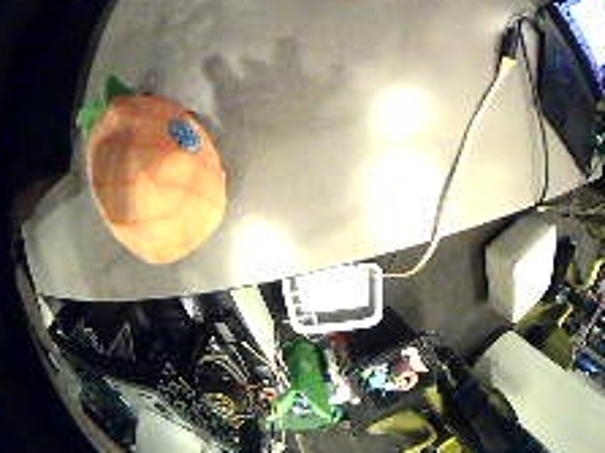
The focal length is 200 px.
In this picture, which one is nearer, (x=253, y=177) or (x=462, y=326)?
(x=253, y=177)

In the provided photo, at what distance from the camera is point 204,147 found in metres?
0.12

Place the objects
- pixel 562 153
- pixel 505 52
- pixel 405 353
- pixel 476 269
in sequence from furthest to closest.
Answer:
pixel 476 269, pixel 405 353, pixel 562 153, pixel 505 52

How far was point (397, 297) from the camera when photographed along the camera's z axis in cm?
100.6

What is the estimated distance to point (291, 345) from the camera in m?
1.03

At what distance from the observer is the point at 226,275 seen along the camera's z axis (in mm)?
191

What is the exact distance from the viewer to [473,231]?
901 millimetres

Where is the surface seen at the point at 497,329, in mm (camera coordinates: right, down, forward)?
(1742, 1095, 1230)

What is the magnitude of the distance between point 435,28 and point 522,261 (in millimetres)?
1184

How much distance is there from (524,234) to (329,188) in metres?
1.35

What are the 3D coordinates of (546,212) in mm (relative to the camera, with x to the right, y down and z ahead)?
(1968, -63, 865)

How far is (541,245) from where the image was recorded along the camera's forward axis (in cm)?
60.8

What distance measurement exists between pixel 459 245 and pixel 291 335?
1.06m

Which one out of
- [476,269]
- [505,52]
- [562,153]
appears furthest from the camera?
[476,269]

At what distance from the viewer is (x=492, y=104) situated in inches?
5.39

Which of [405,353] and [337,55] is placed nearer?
[337,55]

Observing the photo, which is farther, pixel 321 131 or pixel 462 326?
pixel 462 326

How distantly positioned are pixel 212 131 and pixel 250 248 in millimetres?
99

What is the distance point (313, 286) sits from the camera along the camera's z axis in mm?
847

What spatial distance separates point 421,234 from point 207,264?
0.685 feet

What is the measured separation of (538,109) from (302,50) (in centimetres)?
31.2

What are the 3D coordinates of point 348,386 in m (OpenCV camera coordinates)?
(0.162, 0.820, 0.882)

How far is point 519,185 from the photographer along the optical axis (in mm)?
167
